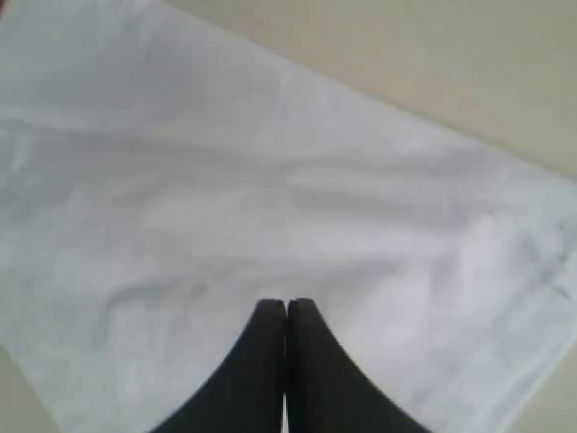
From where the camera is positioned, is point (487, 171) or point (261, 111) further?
point (261, 111)

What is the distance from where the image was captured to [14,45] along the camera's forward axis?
1.189ft

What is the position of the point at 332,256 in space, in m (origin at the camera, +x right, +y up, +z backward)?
(0.021, -0.019, -0.228)

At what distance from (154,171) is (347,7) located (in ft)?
0.481

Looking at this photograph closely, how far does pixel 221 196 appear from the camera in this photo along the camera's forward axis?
0.264 meters

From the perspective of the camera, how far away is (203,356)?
9.42 inches

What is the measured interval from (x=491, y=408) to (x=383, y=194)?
9.7cm

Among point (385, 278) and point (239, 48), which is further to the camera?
point (239, 48)

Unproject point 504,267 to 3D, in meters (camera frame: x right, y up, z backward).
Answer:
(0.087, -0.021, -0.197)

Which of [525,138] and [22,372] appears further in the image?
[22,372]

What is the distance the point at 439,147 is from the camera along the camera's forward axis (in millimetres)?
223

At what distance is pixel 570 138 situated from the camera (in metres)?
0.202

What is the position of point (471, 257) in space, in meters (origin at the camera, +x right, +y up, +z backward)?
(0.076, -0.017, -0.203)

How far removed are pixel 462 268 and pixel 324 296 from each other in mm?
61

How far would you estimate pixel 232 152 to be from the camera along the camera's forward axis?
270 millimetres

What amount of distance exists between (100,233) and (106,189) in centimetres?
2.9

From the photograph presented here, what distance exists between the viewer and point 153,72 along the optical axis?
1.029ft

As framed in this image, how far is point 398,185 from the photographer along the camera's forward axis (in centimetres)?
22.5

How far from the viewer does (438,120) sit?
0.746ft

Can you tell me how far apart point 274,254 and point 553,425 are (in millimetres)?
132

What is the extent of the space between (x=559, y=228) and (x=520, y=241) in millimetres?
15
